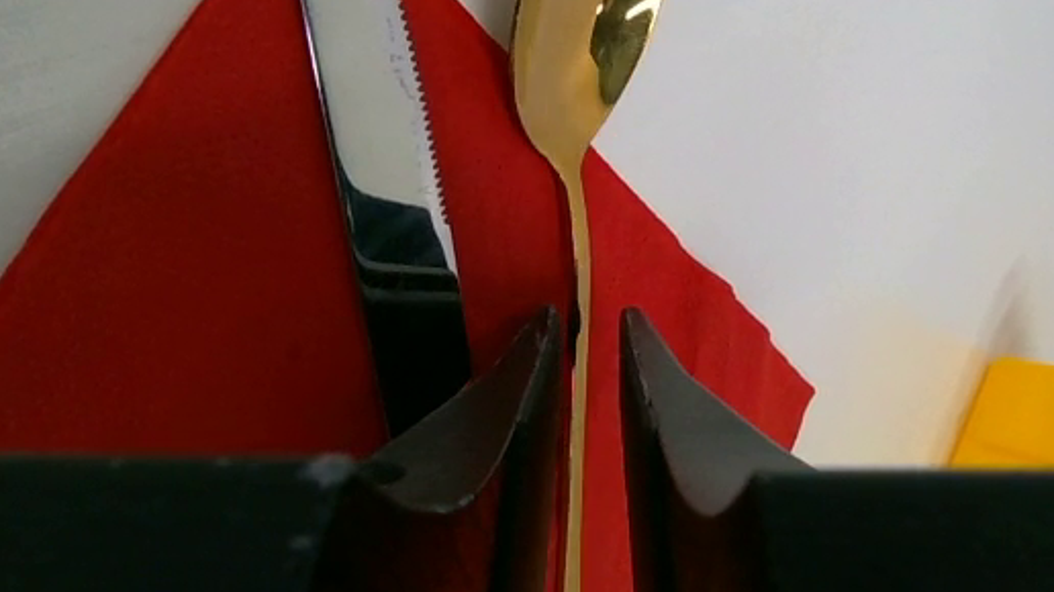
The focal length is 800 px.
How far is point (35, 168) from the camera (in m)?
0.089
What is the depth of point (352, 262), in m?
0.119
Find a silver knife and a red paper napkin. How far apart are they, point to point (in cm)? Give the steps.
Silver knife: at (366, 76), depth ≈ 11.5 cm
Red paper napkin: at (172, 315), depth ≈ 10.2 cm
Gap across the image ≈ 3.9 cm
Depth gap = 11.5 - 10.2 = 1.3 cm
Straight-line distance = √(gap across the image² + depth gap²) = √(3.9² + 1.3²) = 4.1 cm
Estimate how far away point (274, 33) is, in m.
0.105
